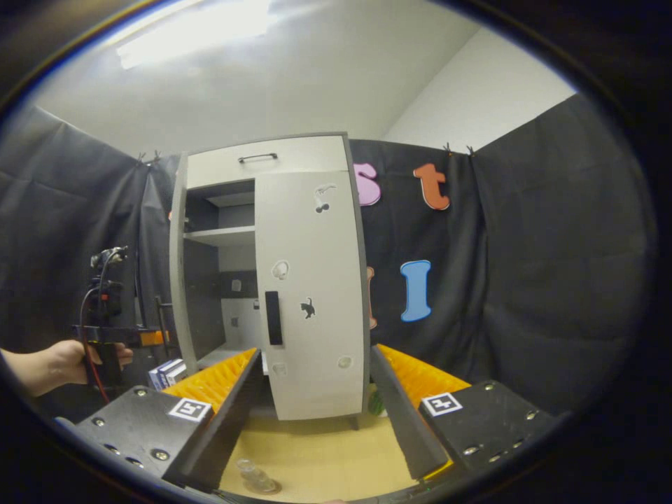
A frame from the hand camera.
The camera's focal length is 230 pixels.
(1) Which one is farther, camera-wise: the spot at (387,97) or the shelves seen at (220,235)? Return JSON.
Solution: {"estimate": "spot at (387,97)"}
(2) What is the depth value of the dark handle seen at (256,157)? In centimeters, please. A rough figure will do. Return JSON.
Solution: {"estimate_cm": 57}
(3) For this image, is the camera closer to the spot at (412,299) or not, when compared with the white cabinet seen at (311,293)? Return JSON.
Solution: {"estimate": false}
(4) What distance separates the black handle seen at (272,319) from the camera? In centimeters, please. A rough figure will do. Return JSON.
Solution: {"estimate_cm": 49}
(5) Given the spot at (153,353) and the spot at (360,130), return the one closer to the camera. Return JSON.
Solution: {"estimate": "spot at (153,353)"}
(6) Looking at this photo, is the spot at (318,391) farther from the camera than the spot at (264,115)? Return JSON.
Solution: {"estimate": false}
